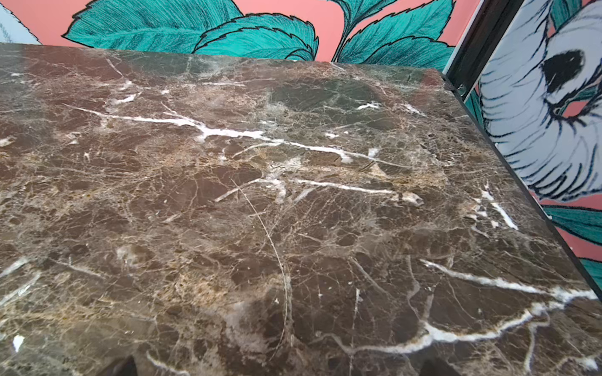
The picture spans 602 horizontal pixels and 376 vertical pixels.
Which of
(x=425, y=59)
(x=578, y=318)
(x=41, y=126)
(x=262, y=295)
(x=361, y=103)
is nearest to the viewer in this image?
(x=262, y=295)

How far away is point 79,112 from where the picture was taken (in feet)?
0.84

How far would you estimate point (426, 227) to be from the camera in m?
0.23

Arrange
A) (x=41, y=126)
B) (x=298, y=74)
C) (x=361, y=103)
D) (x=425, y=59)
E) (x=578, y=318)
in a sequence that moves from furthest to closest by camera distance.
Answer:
(x=425, y=59) → (x=298, y=74) → (x=361, y=103) → (x=41, y=126) → (x=578, y=318)

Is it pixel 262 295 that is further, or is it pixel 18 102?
pixel 18 102

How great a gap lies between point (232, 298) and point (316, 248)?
0.07 meters

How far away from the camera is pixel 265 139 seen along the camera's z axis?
0.27 m

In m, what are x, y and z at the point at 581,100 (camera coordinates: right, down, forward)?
(0.266, -0.077, 0.305)

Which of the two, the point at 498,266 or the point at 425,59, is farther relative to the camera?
the point at 425,59

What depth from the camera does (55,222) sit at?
0.18 metres

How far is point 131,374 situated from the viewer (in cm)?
8.3

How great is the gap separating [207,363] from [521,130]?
0.41 m

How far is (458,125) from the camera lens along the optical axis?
324 millimetres

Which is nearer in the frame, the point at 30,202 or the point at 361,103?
the point at 30,202

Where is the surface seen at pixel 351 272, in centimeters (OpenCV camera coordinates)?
(3.3, 5.4, 19.1)

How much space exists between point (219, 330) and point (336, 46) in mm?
369

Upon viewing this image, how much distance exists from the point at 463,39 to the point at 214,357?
1.530ft

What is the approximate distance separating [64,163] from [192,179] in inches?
4.14

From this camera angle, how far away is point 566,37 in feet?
1.06

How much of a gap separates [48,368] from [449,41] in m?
0.52

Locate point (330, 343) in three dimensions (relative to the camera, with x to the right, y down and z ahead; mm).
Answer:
(16, 84, 159)

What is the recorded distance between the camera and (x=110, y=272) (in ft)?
0.54

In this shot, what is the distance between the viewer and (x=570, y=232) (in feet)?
0.99
